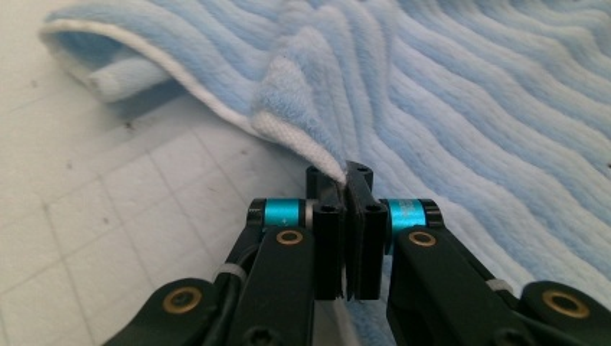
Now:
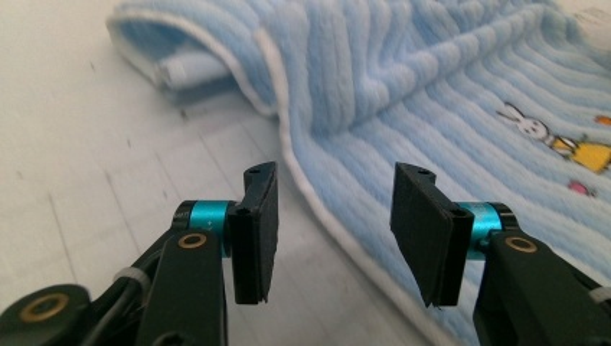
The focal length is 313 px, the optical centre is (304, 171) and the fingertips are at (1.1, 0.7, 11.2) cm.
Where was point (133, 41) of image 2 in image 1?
[76, 52]
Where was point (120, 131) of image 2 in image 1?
[60, 153]
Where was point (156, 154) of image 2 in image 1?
[98, 176]
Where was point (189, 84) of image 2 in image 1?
[123, 92]
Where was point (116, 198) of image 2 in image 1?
[52, 230]
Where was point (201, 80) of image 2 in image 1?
[137, 87]
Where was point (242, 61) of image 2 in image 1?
[184, 61]
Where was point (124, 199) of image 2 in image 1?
[62, 231]
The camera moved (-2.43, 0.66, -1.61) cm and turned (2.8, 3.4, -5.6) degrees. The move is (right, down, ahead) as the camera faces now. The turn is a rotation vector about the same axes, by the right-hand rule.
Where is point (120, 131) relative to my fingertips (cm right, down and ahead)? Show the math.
Same point in image 1: (60, 153)
Lens distortion: small
Corrected for the turn = (60, 153) rotated by (-2.8, -3.4, 5.6) degrees = (32, 142)
Parallax in x = 32 - 120 = -88 px
Pixels from centre = 32 - 304 = -272 px
Depth = (focal length * move right - pixels from centre * move ahead) / parallax = (313 * (-2.43) - (-272) * (-1.61)) / (-88) = (-760.59 - 437.92) / (-88) = -1198.51 / (-88) = 13.6 cm
Right of the camera = (x - centre x) * depth / focal length = (120 - 304) * 13.6 / 313 = -8.0 cm
Down from the camera = (y - centre y) * depth / focal length = (131 - 171) * 13.6 / 313 = -1.7 cm
Offset = (right, down, depth) - fingertips = (-8.0, -1.7, 13.6) - (1.1, 0.7, 11.2) = (-9.1, -2.4, 2.4) cm
If I closed now, would that point be between the fingertips? no
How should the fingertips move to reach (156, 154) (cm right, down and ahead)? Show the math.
Same point in image 1: (98, 176)
Lens distortion: small
Corrected for the turn = (98, 176) rotated by (-2.8, -3.4, 5.6) degrees = (70, 170)
Parallax in x = 70 - 156 = -86 px
Pixels from centre = 70 - 304 = -234 px
Depth = (focal length * move right - pixels from centre * move ahead) / parallax = (313 * (-2.43) - (-234) * (-1.61)) / (-86) = (-760.59 - 376.74) / (-86) = -1137.33 / (-86) = 13.2 cm
Right of the camera = (x - centre x) * depth / focal length = (156 - 304) * 13.2 / 313 = -6.2 cm
Down from the camera = (y - centre y) * depth / focal length = (154 - 171) * 13.2 / 313 = -0.7 cm
Offset = (right, down, depth) - fingertips = (-6.2, -0.7, 13.2) - (1.1, 0.7, 11.2) = (-7.3, -1.4, 2.0) cm
If I closed now, would that point be between the fingertips? no
